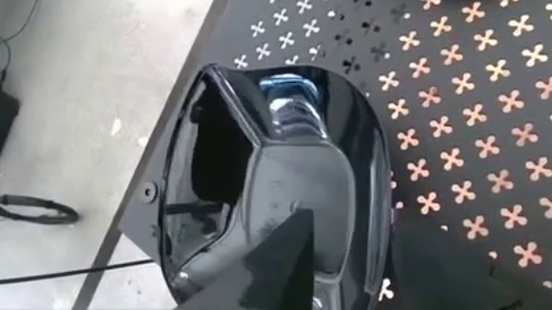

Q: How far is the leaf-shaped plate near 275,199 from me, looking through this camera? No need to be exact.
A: around 0.1 meters
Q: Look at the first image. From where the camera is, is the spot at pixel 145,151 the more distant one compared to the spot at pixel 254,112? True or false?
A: true
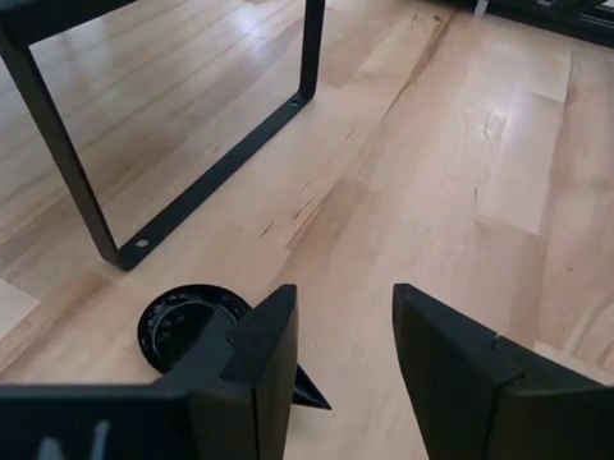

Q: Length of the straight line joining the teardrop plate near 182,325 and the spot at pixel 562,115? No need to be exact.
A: around 0.4 meters
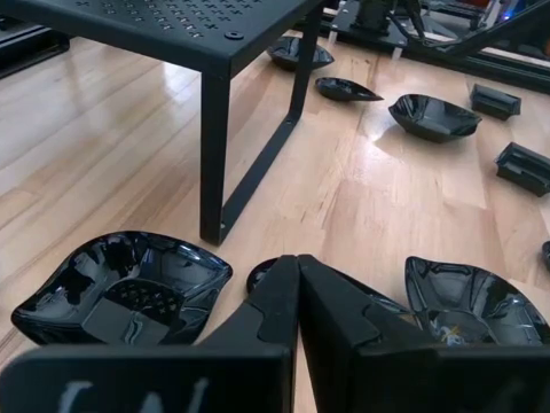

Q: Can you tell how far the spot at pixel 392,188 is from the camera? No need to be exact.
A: around 0.3 meters
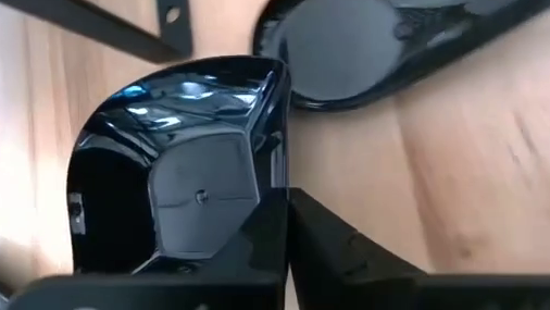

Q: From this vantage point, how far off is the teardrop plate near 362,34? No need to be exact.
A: around 0.1 meters
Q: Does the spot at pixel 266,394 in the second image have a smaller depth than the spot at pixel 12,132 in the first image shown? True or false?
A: true
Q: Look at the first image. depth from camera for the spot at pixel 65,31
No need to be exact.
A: around 2.0 meters
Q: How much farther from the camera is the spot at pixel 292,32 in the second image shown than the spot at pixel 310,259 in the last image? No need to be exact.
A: 0.4 meters
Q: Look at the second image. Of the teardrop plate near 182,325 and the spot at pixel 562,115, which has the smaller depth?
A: the teardrop plate near 182,325
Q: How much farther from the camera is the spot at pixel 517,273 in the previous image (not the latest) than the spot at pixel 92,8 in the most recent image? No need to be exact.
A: 0.2 meters
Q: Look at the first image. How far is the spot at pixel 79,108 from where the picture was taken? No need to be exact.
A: around 1.8 meters
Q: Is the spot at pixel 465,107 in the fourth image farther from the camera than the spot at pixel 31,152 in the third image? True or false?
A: false
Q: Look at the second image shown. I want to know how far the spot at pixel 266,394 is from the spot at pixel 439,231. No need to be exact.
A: around 0.2 meters
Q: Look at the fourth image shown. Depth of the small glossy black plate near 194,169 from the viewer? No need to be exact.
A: around 0.1 meters
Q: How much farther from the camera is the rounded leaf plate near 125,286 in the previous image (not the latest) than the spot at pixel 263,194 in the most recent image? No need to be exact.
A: 0.1 meters
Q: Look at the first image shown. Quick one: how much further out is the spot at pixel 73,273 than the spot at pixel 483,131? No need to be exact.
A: around 1.5 meters
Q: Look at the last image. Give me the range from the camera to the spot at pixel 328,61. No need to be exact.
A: around 0.1 meters
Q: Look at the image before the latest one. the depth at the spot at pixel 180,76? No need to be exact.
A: around 0.5 meters
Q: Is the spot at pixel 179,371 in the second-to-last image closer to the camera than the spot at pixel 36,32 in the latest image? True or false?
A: true
